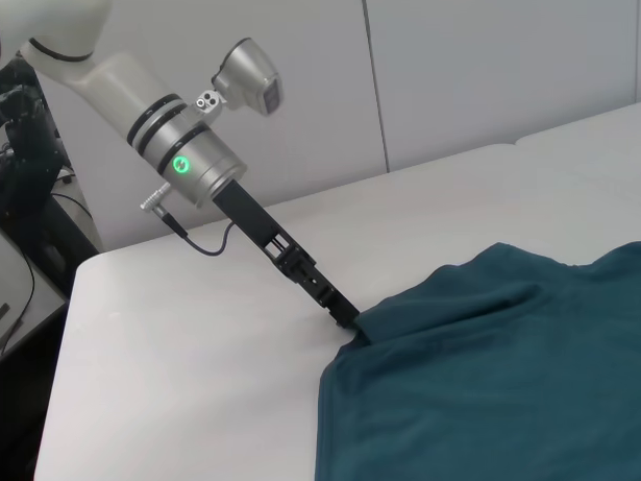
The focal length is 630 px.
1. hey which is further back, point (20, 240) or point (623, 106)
Point (20, 240).
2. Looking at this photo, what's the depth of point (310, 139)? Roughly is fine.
84 cm.
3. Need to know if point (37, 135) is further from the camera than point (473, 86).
Yep.
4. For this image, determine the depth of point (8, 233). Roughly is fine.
161 cm.
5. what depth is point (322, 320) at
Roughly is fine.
58 cm.
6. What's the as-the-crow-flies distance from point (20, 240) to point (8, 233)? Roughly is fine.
3 cm.
